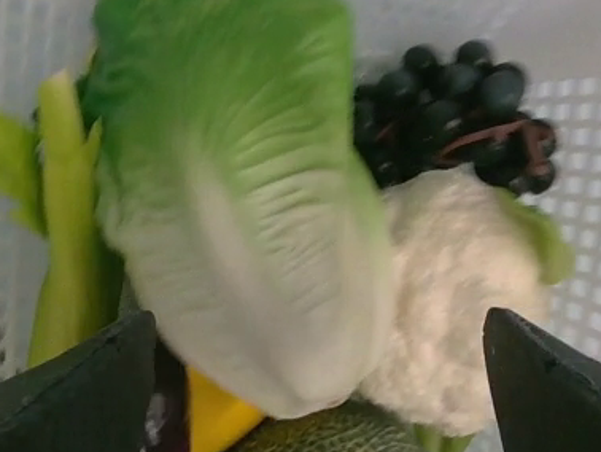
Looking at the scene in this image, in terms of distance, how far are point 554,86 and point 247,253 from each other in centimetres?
15.9

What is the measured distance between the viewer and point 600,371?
101 millimetres

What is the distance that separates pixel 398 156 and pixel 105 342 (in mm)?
171

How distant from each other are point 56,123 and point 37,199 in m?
0.03

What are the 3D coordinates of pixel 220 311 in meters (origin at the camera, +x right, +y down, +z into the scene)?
(-0.026, 0.026, 0.197)

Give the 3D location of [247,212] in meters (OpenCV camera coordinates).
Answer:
(-0.017, -0.005, 0.192)

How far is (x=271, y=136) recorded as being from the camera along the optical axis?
196 mm

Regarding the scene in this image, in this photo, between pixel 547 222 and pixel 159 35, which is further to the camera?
pixel 547 222

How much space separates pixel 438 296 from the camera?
0.23 metres

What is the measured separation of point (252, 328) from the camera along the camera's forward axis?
0.19 meters

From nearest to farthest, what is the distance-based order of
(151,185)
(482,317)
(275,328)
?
(275,328), (151,185), (482,317)

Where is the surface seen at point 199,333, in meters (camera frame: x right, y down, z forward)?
(-0.033, 0.034, 0.202)

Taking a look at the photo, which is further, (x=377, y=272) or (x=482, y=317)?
(x=482, y=317)

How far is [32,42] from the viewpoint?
0.24 m

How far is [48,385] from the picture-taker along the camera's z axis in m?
0.10

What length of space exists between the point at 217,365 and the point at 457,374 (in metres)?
0.10

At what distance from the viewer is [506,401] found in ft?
0.42

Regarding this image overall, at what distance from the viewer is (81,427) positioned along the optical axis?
4.07 inches

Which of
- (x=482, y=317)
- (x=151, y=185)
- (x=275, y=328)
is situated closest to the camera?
(x=275, y=328)

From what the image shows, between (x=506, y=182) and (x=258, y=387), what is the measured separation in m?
0.13

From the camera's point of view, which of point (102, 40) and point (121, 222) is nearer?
point (121, 222)

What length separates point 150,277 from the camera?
212mm
